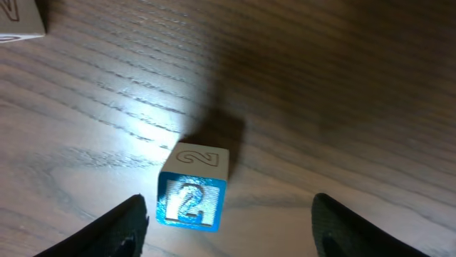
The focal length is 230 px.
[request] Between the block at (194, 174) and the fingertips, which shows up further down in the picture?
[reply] the fingertips
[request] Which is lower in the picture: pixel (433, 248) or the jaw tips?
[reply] pixel (433, 248)
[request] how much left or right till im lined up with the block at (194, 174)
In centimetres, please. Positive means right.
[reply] -1.4
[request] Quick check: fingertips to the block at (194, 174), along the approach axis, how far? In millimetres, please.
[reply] 11
